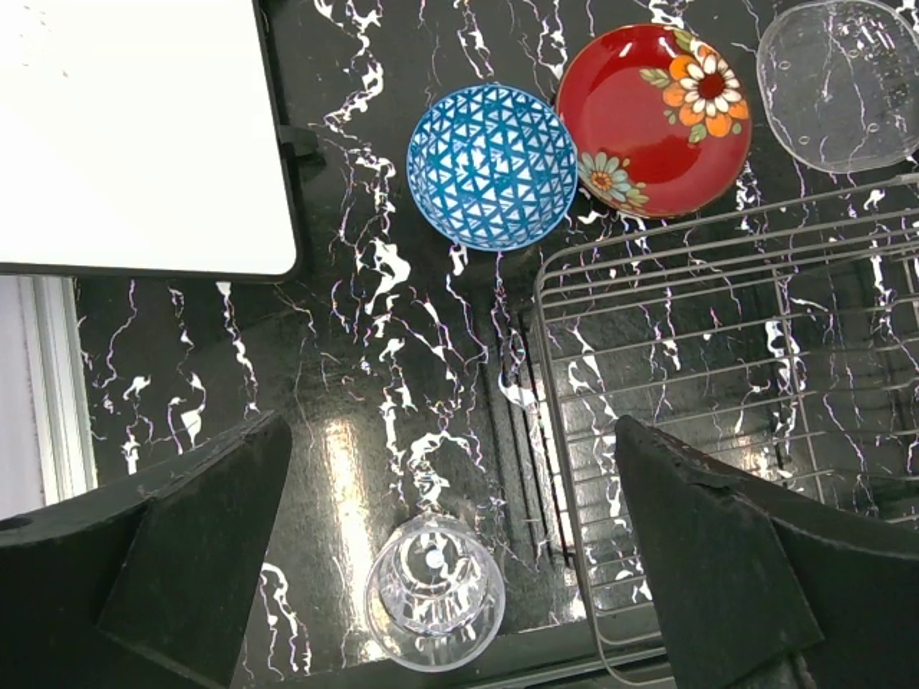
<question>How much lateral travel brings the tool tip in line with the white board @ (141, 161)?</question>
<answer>Looks like 0.185 m to the left.</answer>
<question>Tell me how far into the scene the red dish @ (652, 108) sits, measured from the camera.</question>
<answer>That's 0.447 m.</answer>
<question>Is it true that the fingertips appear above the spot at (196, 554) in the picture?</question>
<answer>Yes.</answer>
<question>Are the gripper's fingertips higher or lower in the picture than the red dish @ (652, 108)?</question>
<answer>The gripper's fingertips are lower in the picture.</answer>
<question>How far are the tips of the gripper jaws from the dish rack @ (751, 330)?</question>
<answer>Estimated at 0.379 m.</answer>
